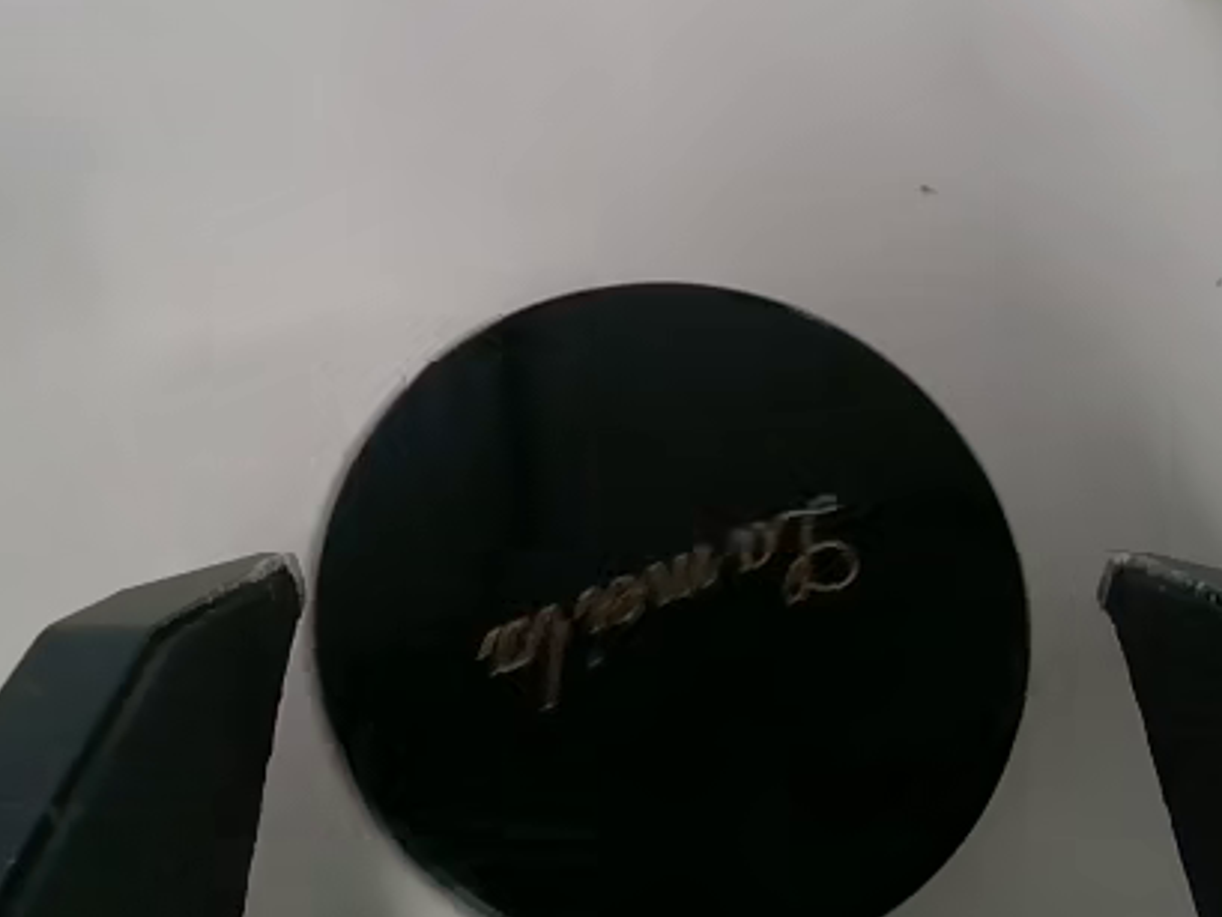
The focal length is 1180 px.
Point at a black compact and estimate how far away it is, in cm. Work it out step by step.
Pixel: (673, 616)
Edges: (318, 630), (1026, 630)
Size in pixels = 1026 - 318 = 708 px
Real size: about 5.4 cm
Distance = focal length * real size / size in pixels = 1180 * 5.4 / 708 = 9.0 cm
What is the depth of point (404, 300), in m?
0.126
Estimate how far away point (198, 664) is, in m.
0.078
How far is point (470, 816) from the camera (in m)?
0.083
